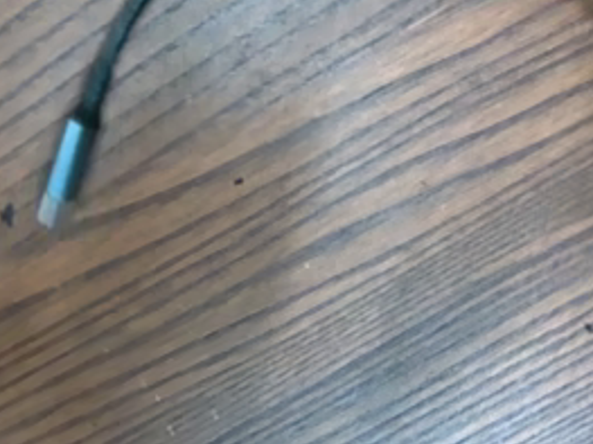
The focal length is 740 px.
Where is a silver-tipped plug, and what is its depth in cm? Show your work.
Pixel: (71, 161)
Edges: (49, 225), (83, 123)
Size in the image = √((83 − 49)² + (225 − 123)²) = 108 px
True size ≈ 2.9 cm
Distance = focal length × true size ÷ size in the image = 740 × 2.9 ÷ 108 = 19.9 cm
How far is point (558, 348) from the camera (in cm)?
20.7
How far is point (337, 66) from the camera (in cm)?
20.0
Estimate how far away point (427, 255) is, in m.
0.20
